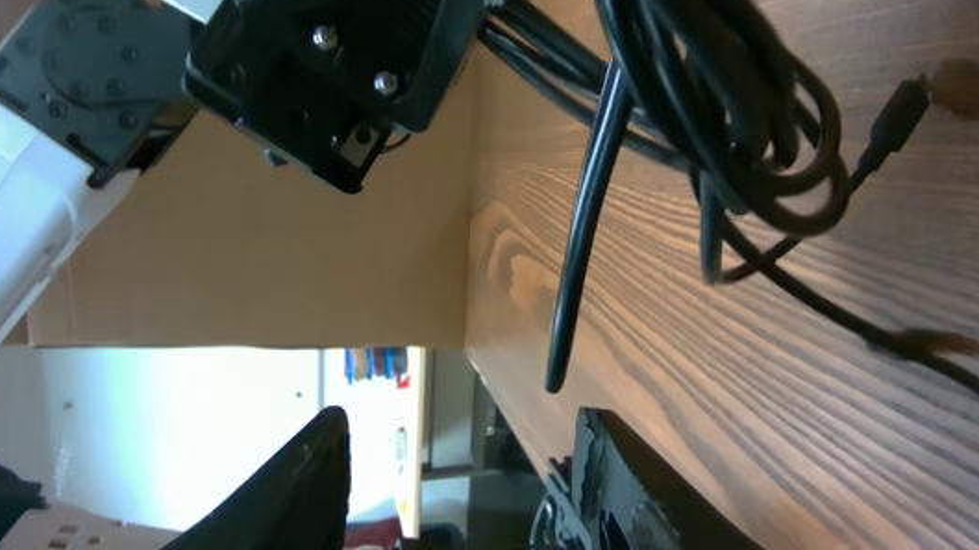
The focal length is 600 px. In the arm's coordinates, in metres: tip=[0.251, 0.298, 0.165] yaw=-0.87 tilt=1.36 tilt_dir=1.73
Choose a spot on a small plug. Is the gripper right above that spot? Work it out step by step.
Small plug: pixel (902, 117)
Spot straight below the gripper: right of the picture
Offset right in the picture: about -0.068 m
Offset up in the picture: about 0.081 m
Picture right, in the arm's axes = (cos(yaw), sin(yaw)) = (cos(-0.87), sin(-0.87)) = (0.645, -0.764)
Picture up, in the arm's axes = (-sin(yaw), cos(yaw)) = (0.764, 0.645)
Move = offset right * picture right + offset up * picture up = -0.068 * (0.645, -0.764) + 0.081 * (0.764, 0.645) = (0.018, 0.104) m
Goal = tip + move = (0.251, 0.298) + (0.018, 0.104) = (0.269, 0.402) m
Distance to move = sqrt(0.018^2 + 0.104^2) = 0.106 m
Lined up (within 0.02 m)? 0.106 >= 0.02, so no
